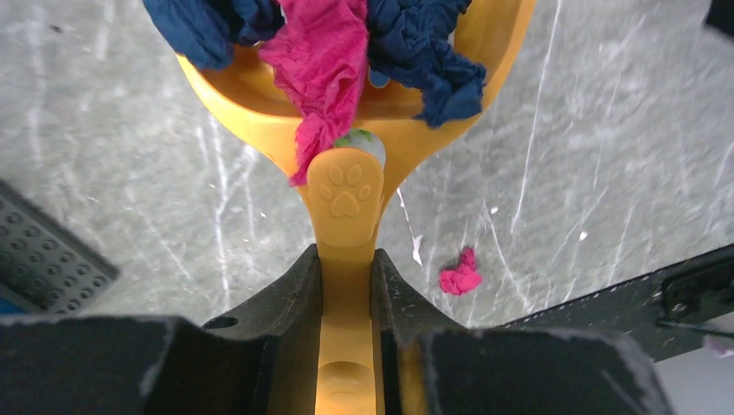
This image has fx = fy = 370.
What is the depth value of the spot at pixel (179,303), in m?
0.355 m
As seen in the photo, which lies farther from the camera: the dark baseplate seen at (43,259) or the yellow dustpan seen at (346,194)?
The dark baseplate
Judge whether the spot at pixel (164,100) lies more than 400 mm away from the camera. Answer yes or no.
No
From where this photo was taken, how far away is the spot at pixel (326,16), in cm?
9.3 cm
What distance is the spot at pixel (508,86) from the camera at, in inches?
13.1 in
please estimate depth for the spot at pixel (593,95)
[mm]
344 mm
